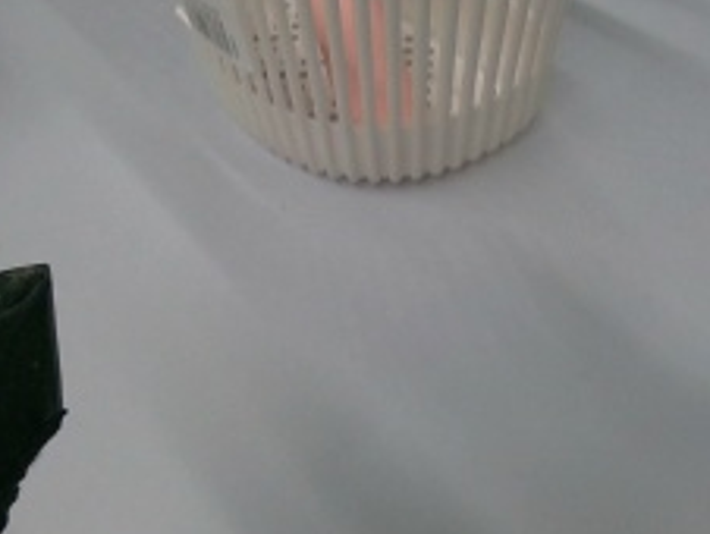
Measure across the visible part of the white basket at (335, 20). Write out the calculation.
True size ≈ 12.1 cm
Endpoints: (186, 20), (560, 20)
Size in the image = 560 - 186 = 374 px
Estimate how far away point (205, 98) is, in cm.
28.7
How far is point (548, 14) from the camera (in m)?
0.209
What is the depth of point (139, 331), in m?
0.219
